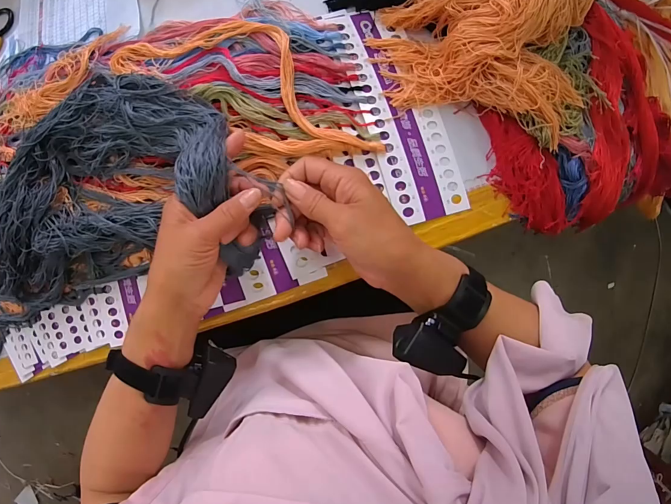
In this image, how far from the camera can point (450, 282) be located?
0.288m

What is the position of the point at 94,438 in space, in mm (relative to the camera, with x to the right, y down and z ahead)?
(-207, 168, 246)

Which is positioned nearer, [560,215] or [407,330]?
[407,330]

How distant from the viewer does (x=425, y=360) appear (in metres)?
0.292

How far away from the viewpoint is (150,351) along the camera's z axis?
262 millimetres

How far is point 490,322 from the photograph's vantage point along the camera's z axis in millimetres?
293

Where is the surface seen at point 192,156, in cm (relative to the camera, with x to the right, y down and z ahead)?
(-11.4, -7.9, 27.8)

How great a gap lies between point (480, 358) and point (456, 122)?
0.792 ft

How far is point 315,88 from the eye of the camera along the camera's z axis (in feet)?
1.151

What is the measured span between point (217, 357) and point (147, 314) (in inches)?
3.39

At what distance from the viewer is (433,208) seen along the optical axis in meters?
0.372

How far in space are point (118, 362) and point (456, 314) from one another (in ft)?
0.940

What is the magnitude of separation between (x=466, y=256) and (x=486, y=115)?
2.470 ft

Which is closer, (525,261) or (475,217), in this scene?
(475,217)

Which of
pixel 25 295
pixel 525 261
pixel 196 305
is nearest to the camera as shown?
pixel 196 305

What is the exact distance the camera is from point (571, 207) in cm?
36.5

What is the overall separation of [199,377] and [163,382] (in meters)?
0.040

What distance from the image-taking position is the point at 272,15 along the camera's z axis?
346 millimetres

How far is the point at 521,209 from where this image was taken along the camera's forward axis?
37.2 centimetres

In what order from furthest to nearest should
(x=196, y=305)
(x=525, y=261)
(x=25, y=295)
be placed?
(x=525, y=261), (x=25, y=295), (x=196, y=305)

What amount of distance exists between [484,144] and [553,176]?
87mm

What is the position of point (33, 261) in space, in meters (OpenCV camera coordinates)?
(-0.341, 0.006, 0.319)

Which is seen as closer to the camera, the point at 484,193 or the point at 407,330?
the point at 407,330
